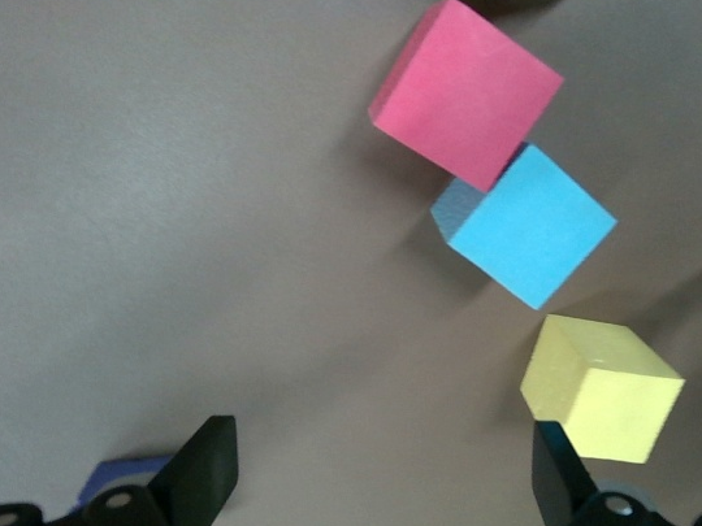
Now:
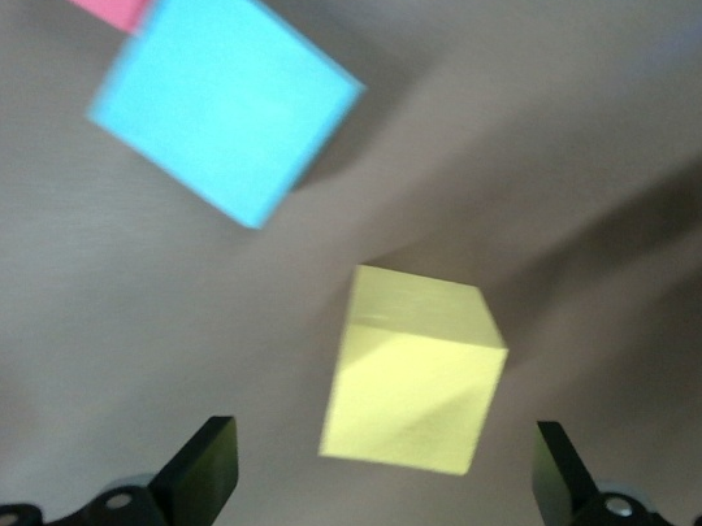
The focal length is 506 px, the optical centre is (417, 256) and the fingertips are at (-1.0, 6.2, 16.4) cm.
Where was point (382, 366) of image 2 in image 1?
[605, 395]
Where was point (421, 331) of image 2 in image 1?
[629, 370]
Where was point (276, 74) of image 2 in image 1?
[570, 216]
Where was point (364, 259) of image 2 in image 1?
[552, 310]
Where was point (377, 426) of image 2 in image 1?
[599, 436]
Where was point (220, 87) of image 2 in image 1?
[533, 224]
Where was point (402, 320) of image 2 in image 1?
[612, 361]
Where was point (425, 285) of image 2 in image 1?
[598, 328]
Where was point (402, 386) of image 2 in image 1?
[616, 407]
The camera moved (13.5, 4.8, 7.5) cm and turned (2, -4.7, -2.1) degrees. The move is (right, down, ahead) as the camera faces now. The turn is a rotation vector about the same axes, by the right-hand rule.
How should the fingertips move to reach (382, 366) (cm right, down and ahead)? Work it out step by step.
Same point in image 1: (605, 395)
Lens distortion: small
Corrected for the turn = (605, 395) rotated by (-2, 4.7, 2.1) degrees = (650, 427)
Parallax in x = 650 − 382 = 268 px
Pixels from centre = 650 − 417 = 233 px
Depth = (focal length × move right − pixels from centre × move ahead) ÷ parallax = (506 × 13.5 − 233 × 7.5) ÷ 268 = (6831 − 1747.5) ÷ 268 = 5083.5 ÷ 268 = 19.0 cm
Right of the camera = (x − centre x) × depth ÷ focal length = (382 − 417) × 19.0 ÷ 506 = -1.3 cm
Down from the camera = (y − centre y) × depth ÷ focal length = (366 − 256) × 19.0 ÷ 506 = 4.1 cm
Offset = (right, down, depth) − fingertips = (-1.3, 4.1, 19.0) − (-1.0, 6.2, 16.4) = (-0.3, -2.1, 2.6) cm
Between the fingers? no
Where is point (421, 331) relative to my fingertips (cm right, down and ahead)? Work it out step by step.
Same point in image 1: (629, 370)
Lens distortion: small
Corrected for the turn = (629, 370) rotated by (-2, 4.7, 2.1) degrees = (677, 402)
Parallax in x = 677 − 421 = 256 px
Pixels from centre = 677 − 417 = 260 px
Depth = (focal length × move right − pixels from centre × move ahead) ÷ parallax = (506 × 13.5 − 260 × 7.5) ÷ 256 = (6831 − 1950) ÷ 256 = 4881 ÷ 256 = 19.1 cm
Right of the camera = (x − centre x) × depth ÷ focal length = (421 − 417) × 19.1 ÷ 506 = 0.2 cm
Down from the camera = (y − centre y) × depth ÷ focal length = (331 − 256) × 19.1 ÷ 506 = 2.8 cm
Offset = (right, down, depth) − fingertips = (0.2, 2.8, 19.1) − (-1.0, 6.2, 16.4) = (1.2, -3.4, 2.7) cm
Between the fingers? no
